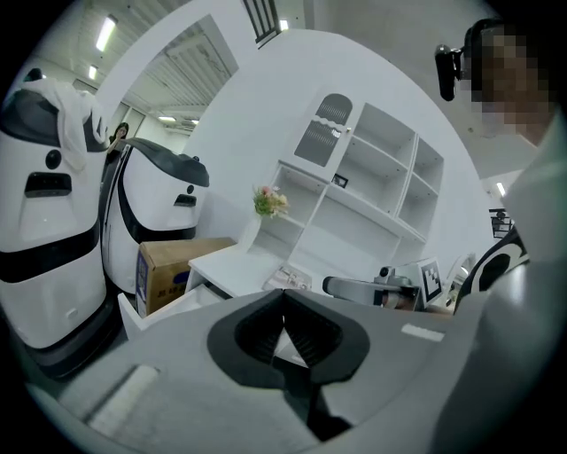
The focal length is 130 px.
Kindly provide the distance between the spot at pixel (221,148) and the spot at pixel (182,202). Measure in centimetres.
68.7 cm.
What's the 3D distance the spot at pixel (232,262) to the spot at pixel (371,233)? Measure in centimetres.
92.9 cm.
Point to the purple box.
No purple box in view, so I can't say.
